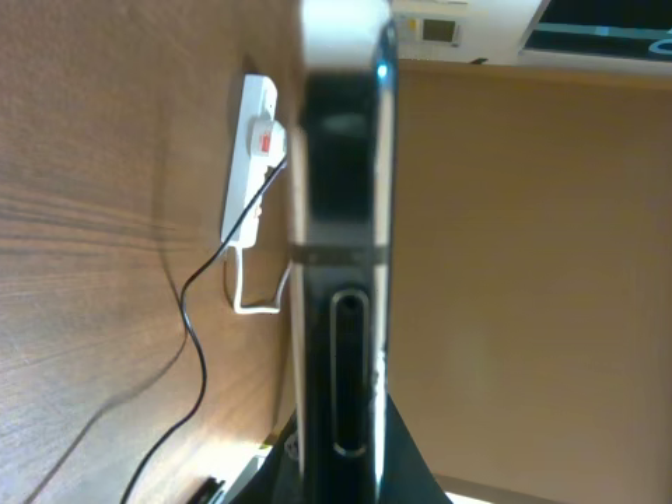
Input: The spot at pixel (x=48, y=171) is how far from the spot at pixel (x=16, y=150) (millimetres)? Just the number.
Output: 25
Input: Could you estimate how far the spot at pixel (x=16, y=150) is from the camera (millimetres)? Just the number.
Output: 258
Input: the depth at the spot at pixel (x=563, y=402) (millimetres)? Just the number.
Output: 861
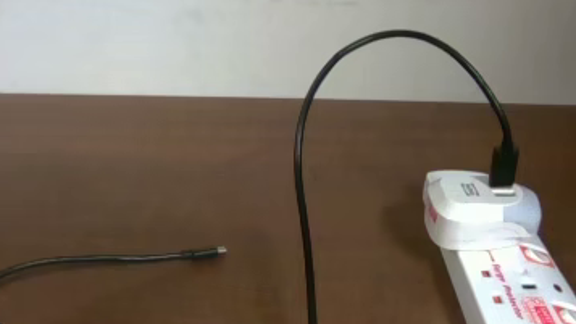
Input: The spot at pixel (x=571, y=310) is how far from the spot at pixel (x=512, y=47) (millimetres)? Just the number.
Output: 379
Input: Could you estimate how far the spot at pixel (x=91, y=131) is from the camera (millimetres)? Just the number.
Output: 537
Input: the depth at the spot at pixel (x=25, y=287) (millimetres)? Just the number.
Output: 340
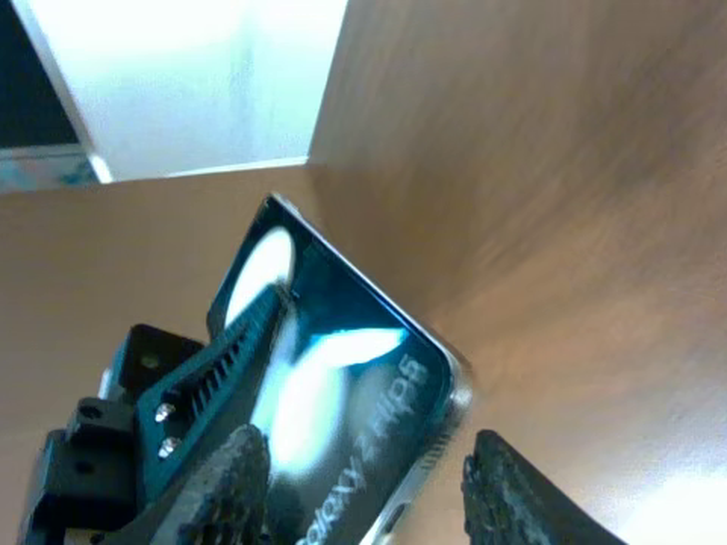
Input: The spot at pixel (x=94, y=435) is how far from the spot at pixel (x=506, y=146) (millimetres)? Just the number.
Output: 313
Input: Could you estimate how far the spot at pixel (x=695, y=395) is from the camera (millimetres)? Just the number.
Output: 240
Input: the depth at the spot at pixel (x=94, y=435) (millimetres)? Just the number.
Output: 178
